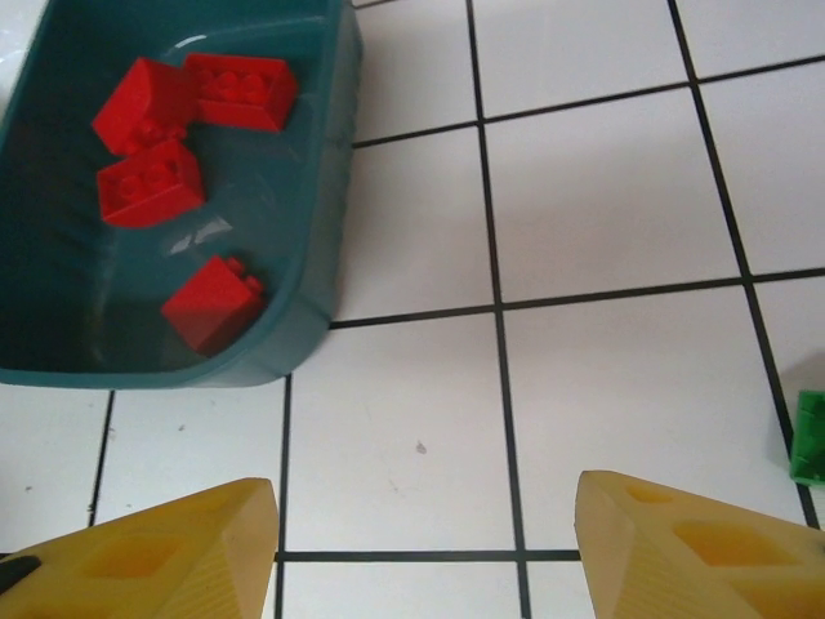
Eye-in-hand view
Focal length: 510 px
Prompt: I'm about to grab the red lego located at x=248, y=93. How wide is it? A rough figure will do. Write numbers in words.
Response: fifty-two millimetres

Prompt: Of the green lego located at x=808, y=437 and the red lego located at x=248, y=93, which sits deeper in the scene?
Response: the red lego

